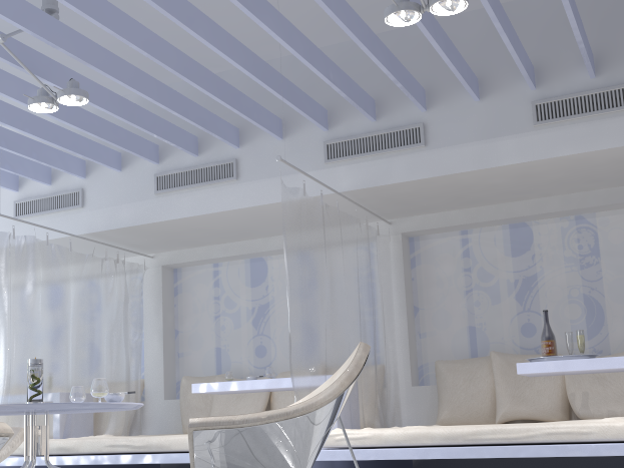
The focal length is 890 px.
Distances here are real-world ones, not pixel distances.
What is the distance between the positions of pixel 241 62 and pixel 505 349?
120 inches

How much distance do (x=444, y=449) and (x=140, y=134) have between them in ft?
11.9

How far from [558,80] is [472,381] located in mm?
2159

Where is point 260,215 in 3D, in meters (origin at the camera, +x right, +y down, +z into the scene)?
(-0.39, -0.13, 6.68)

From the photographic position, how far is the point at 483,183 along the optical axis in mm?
6126

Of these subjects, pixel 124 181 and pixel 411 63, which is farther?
pixel 124 181

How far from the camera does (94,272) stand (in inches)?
277

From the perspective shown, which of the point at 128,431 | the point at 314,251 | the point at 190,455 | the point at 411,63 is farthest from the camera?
the point at 128,431

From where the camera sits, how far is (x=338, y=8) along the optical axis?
4.58 meters

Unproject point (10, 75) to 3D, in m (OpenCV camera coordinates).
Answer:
(-1.83, -0.96, 5.32)

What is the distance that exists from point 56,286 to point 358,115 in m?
2.56

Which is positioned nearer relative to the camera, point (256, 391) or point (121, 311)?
point (256, 391)

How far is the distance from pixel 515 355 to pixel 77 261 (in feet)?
11.1

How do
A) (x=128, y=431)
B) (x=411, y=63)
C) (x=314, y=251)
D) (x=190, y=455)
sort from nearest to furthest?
(x=190, y=455), (x=314, y=251), (x=411, y=63), (x=128, y=431)

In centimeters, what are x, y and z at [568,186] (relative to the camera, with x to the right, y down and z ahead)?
(177, -32, 633)

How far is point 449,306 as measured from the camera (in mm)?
6922

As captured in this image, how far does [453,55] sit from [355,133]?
1080 millimetres

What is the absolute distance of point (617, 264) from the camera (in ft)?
21.3

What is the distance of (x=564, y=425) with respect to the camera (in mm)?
4355

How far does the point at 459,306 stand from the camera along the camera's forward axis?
689 centimetres

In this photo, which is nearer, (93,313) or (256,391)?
(256,391)

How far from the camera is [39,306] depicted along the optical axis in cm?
633

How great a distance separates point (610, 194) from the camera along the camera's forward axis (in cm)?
641
